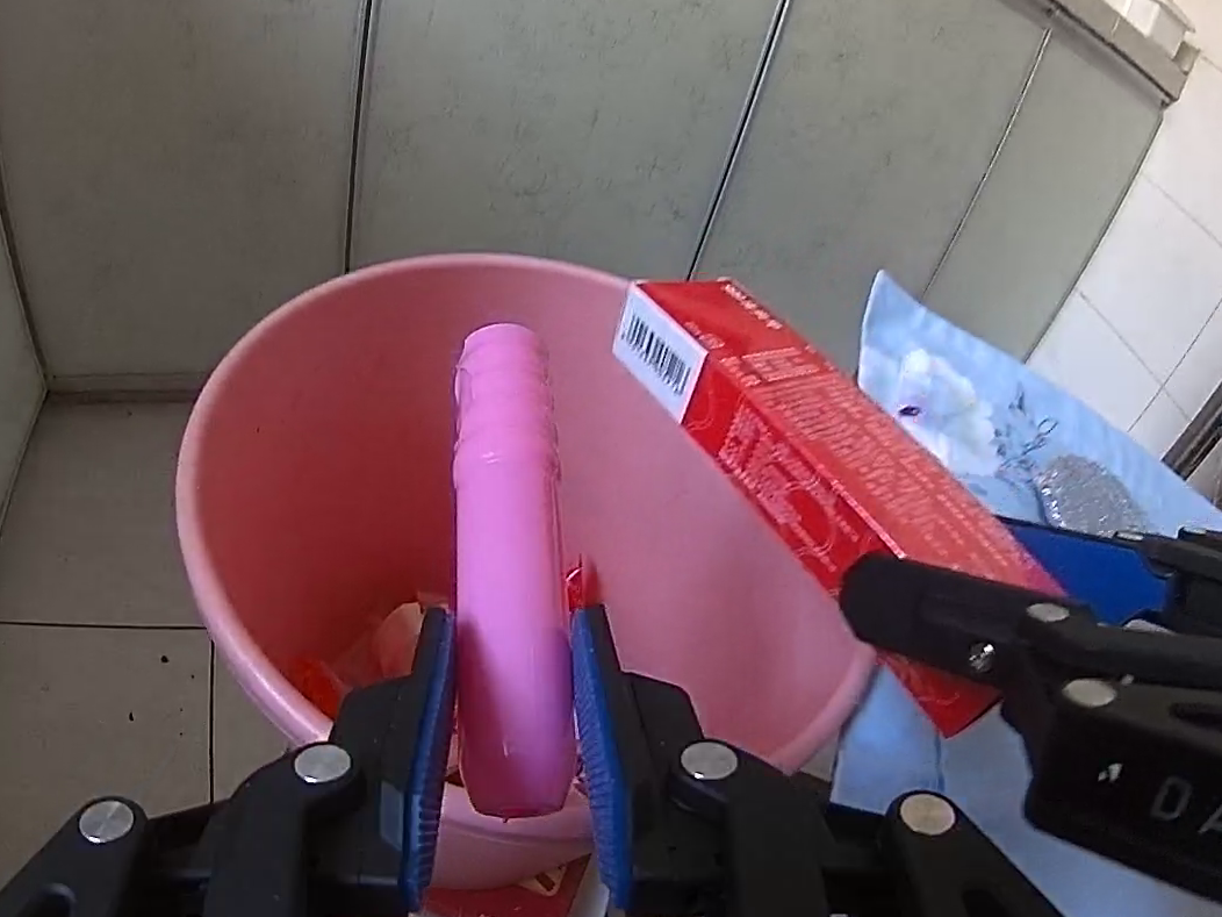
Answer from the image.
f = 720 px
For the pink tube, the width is 0.8 in.
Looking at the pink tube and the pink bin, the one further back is the pink bin.
